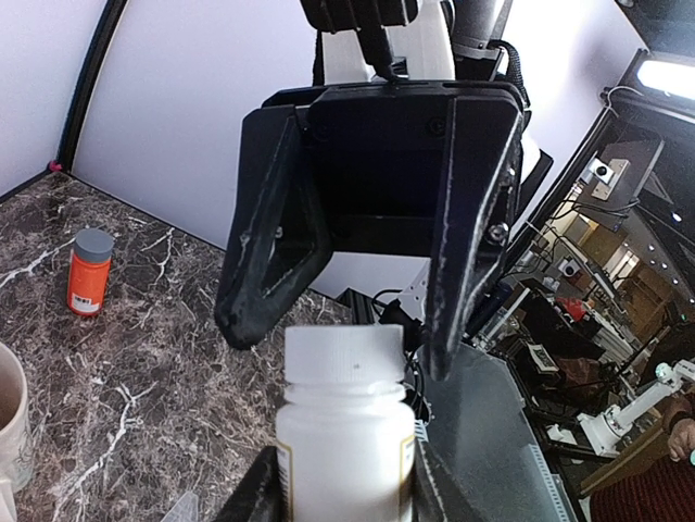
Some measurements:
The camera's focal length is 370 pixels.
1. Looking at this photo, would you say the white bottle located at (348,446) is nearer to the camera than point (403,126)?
yes
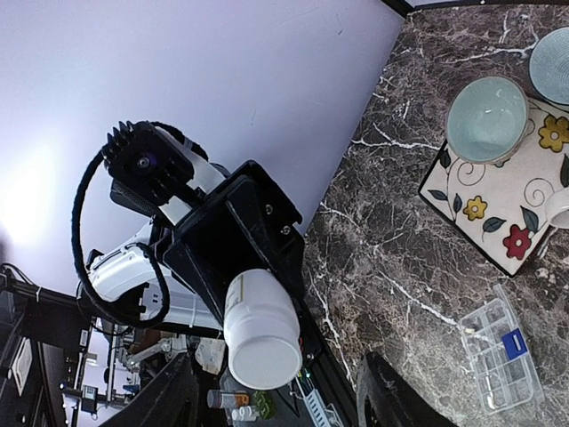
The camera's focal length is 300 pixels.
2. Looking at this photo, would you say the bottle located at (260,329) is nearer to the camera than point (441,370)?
yes
